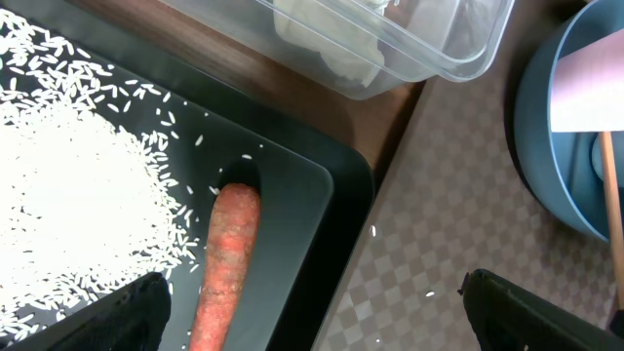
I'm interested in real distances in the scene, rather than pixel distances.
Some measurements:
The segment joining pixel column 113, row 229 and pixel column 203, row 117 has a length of three inches.
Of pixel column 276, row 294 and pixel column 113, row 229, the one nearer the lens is pixel column 113, row 229.
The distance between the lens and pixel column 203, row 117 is eight inches.
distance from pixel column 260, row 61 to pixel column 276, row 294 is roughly six inches
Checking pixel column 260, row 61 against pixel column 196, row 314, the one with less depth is pixel column 196, row 314.
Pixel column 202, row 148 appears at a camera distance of eight inches.
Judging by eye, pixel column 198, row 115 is eight inches from the camera.
